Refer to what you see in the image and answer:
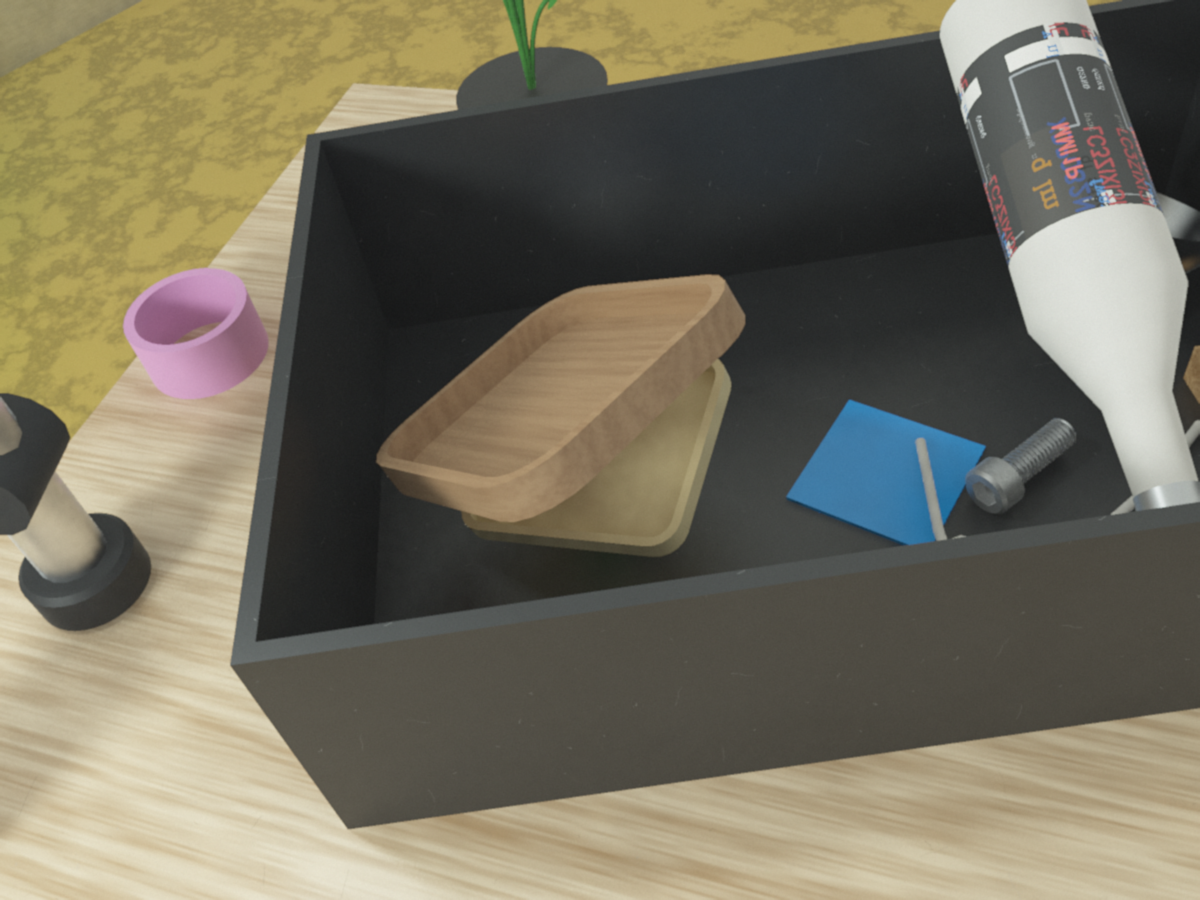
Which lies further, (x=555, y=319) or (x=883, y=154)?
(x=883, y=154)

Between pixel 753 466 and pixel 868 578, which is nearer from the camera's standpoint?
pixel 868 578

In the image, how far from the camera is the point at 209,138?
89.98 inches

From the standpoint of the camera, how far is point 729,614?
0.486 metres

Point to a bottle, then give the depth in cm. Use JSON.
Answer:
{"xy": [1078, 221], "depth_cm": 55.1}

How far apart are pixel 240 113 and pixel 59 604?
1.863m

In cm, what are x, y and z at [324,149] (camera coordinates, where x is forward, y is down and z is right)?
(74.4, -19.6, -17.9)

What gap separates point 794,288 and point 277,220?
1.477 ft

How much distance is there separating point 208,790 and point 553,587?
0.223 m

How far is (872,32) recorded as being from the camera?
2230 mm

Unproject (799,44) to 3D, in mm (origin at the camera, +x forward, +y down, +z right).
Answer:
(2236, -793, 390)

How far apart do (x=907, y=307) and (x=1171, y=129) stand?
0.711 ft

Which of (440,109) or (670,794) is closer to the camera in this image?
(670,794)

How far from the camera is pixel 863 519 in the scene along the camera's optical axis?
0.689 metres

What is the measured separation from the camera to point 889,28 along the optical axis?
2232mm

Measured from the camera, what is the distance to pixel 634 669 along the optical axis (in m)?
0.512

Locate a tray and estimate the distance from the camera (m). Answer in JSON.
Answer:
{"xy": [559, 393], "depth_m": 0.629}

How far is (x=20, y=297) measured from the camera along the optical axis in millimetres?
2016

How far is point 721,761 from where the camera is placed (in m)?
0.587
